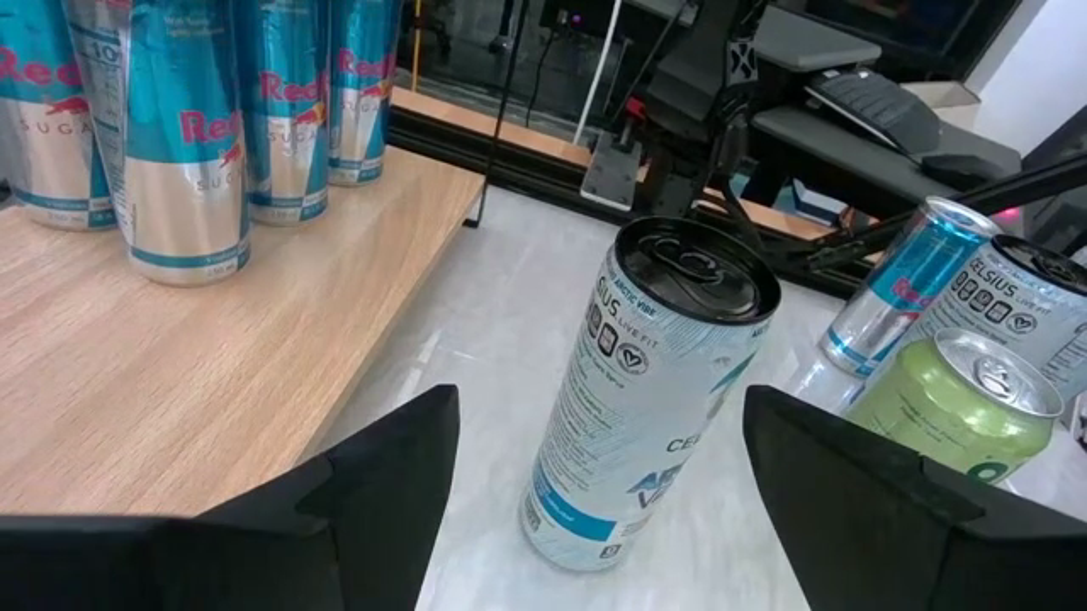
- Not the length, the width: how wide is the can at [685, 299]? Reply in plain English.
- Just about 50 mm.
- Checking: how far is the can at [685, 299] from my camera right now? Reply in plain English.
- Roughly 157 mm from the viewpoint.
